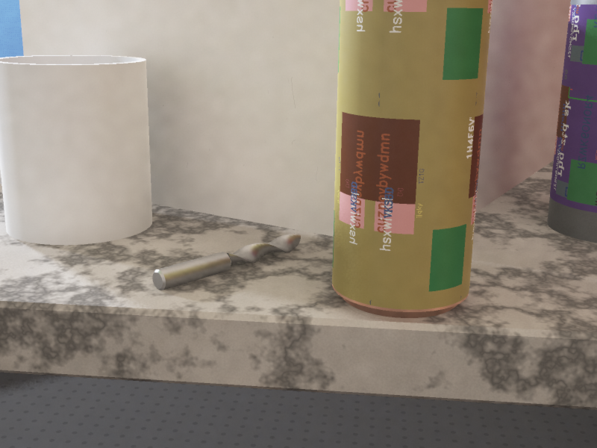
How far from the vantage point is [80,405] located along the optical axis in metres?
1.849

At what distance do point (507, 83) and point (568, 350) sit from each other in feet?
0.707

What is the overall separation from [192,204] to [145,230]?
0.142 feet

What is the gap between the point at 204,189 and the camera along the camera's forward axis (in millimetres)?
412

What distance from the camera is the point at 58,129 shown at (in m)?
0.342

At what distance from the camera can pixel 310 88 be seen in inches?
14.35

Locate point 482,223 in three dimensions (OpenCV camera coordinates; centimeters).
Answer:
(9.8, 0.0, 40.3)

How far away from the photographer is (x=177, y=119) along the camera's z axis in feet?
1.348

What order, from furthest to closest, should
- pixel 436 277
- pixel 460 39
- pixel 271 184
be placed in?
pixel 271 184 > pixel 436 277 > pixel 460 39

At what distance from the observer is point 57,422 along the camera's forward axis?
1771mm

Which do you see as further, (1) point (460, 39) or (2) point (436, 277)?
(2) point (436, 277)

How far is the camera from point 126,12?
0.412m

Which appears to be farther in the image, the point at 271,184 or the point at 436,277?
the point at 271,184

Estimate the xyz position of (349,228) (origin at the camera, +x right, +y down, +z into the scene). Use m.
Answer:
(0.019, 0.002, 0.276)

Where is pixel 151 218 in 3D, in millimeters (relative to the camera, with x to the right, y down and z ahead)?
(-76, -3, 391)

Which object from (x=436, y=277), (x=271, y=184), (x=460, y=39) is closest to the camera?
(x=460, y=39)

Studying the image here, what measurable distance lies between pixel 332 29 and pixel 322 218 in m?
0.091

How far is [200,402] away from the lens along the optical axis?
1871 mm

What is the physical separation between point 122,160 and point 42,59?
0.081 meters

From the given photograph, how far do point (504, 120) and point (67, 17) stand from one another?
260 mm

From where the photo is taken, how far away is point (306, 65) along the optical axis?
363mm

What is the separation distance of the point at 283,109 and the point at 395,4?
0.136m

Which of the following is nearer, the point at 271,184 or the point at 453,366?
the point at 453,366
